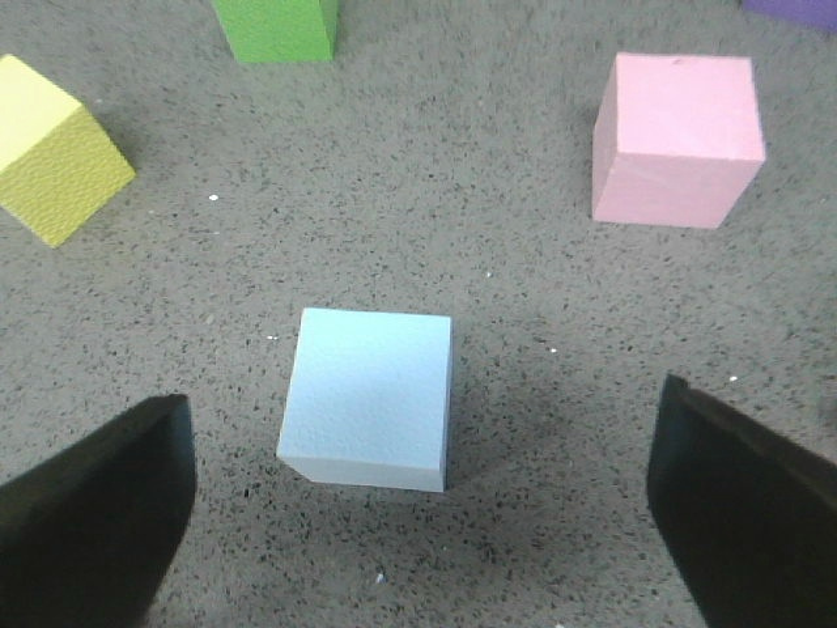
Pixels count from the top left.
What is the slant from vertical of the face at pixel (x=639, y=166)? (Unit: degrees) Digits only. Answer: 0
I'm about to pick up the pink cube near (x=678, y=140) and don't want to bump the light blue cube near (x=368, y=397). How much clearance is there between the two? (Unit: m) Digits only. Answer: 0.11
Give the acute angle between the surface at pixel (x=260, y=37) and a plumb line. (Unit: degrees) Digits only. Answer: 1
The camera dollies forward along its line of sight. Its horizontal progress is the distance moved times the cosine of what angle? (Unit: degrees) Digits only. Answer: 67
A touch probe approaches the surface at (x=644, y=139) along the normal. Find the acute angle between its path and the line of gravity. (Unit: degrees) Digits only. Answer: 0
